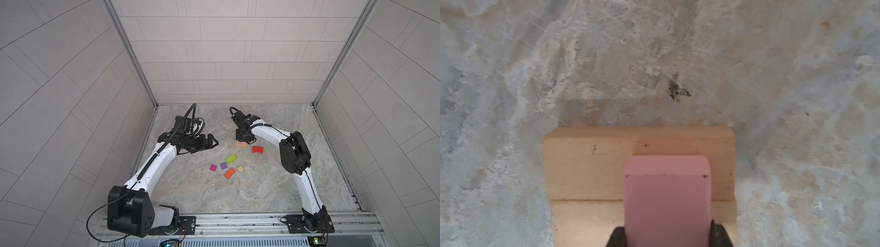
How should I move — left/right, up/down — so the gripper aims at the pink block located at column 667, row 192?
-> Left: 0.000 metres, then up: 0.019 metres
